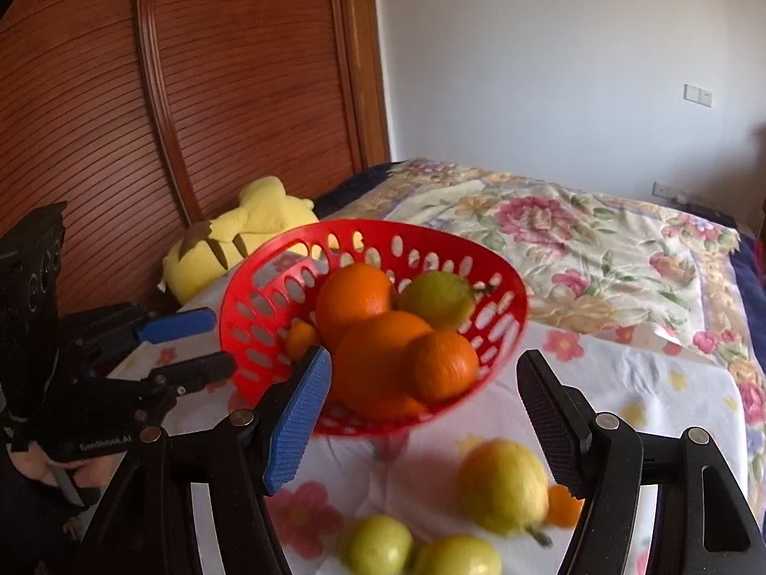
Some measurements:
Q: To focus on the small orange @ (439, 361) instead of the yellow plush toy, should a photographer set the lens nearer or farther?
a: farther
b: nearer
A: b
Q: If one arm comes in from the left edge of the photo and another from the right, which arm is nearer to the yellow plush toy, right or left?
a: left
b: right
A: a
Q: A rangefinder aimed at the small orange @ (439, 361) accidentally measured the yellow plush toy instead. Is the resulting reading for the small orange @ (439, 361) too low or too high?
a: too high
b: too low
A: a
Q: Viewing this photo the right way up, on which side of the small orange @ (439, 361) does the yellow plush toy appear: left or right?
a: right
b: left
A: b
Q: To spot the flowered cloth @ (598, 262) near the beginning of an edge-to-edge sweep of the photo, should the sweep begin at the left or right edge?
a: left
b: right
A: b
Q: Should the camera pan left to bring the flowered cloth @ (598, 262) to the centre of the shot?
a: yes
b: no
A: b
